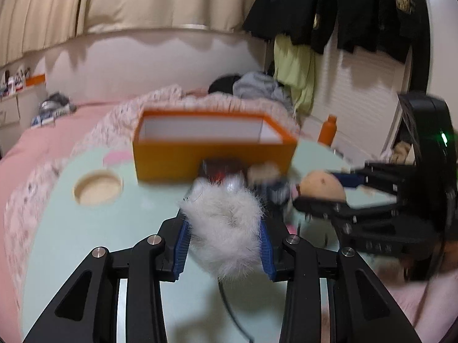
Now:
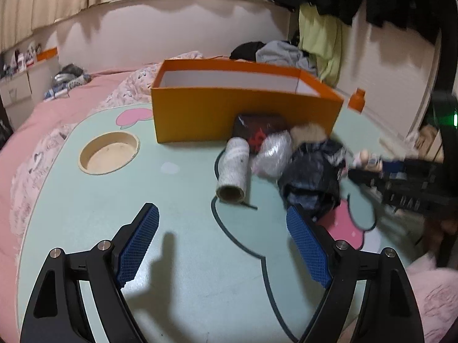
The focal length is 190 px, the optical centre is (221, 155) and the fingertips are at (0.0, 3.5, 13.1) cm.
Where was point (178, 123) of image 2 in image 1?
[155, 167]
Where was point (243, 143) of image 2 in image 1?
[205, 183]
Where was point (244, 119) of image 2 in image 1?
[207, 163]
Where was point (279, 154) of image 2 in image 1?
[233, 193]
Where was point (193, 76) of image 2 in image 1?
[169, 126]
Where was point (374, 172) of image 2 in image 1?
[326, 203]
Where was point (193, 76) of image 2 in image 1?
[169, 125]
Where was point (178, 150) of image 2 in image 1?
[155, 188]
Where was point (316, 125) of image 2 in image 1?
[271, 164]
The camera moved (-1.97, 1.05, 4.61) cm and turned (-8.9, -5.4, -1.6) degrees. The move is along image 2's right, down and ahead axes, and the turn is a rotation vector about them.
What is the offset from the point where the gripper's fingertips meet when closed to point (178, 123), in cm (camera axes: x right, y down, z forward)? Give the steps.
In image 1: (155, 167)
Lens distortion: too large to triangulate
Estimated depth ≈ 19.6 cm
Right of the camera ≈ -4.5 cm
Down from the camera ≈ -3.5 cm
From the fingertips = (right, down, depth) - fingertips = (-4.5, -3.5, 19.6) - (0.0, 3.5, 13.1) = (-4.5, -7.0, 6.5) cm
Between the fingers? no
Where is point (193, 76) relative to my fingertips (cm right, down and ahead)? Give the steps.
In image 1: (169, 126)
Lens distortion: too large to triangulate
Estimated depth ≈ 27.8 cm
Right of the camera ≈ -4.4 cm
Down from the camera ≈ -12.4 cm
From the fingertips = (right, down, depth) - fingertips = (-4.4, -12.4, 27.8) - (0.0, 3.5, 13.1) = (-4.4, -15.9, 14.7) cm
Between the fingers? no
